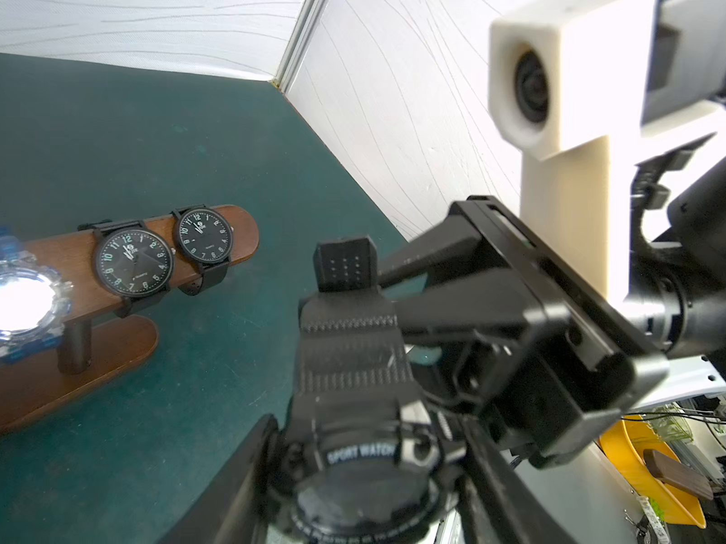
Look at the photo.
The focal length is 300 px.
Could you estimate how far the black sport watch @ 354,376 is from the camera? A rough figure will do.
8 centimeters from the camera.
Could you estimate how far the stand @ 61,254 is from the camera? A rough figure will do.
16 centimeters from the camera.
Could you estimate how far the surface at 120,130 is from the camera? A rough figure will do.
41 centimeters from the camera.
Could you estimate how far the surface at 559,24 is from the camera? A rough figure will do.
7 centimeters from the camera.
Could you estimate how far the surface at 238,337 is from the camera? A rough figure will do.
36 centimeters from the camera.
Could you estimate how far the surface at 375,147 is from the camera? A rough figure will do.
70 centimeters from the camera.
